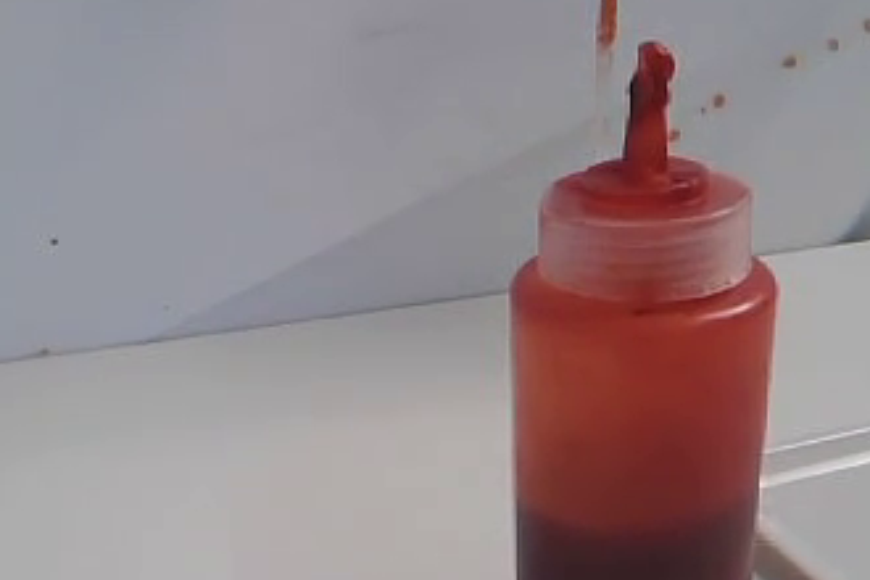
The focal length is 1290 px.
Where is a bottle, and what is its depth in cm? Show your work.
Location: (644, 304)
Endpoints: (515, 399), (765, 421)
Size in the image = sqrt((765 - 515)^2 + (421 - 399)^2) = 251 px
Actual size ≈ 6.4 cm
Depth = focal length * actual size / size in the image = 1290 * 6.4 / 251 = 32.9 cm
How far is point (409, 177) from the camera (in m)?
0.697
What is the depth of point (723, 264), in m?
0.308
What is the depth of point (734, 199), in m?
0.308
